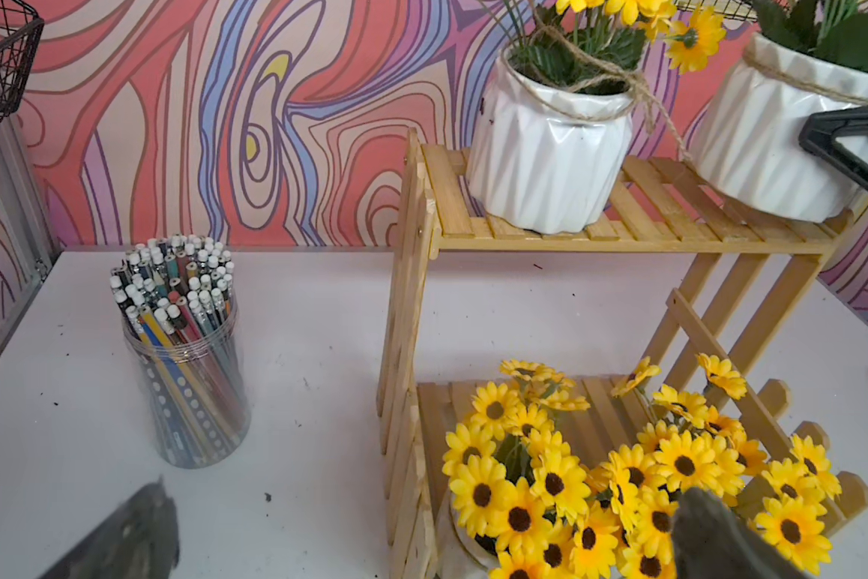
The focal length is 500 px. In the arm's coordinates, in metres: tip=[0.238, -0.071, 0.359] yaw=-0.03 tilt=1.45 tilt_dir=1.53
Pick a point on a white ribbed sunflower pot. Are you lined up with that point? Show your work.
White ribbed sunflower pot: pixel (749, 157)
Where the gripper would land if lowered vertically: below the image
Offset right in the image ≈ 0.199 m
Offset up in the image ≈ 0.216 m
Image right, in the arm's axes = (cos(yaw), sin(yaw)) = (cos(-0.03), sin(-0.03)) = (1.000, -0.030)
Image up, in the arm's axes = (-sin(yaw), cos(yaw)) = (0.030, 1.000)
Move = offset right · image right + offset up · image up = 0.199 · (1.000, -0.030) + 0.216 · (0.030, 1.000) = (0.205, 0.210) m
New position = tip + move = (0.238, -0.071) + (0.205, 0.210) = (0.443, 0.139) m
Length of the move = √(0.205² + 0.210²) = 0.293 m
Lined up (within 0.02 m)? 0.293 ≥ 0.02, so no
